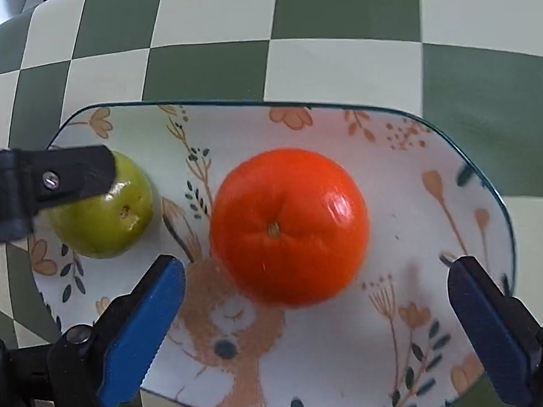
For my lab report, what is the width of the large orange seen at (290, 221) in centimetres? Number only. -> 5.9
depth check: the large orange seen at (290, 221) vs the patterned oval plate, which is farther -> patterned oval plate
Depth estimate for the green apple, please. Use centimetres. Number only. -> 14.7
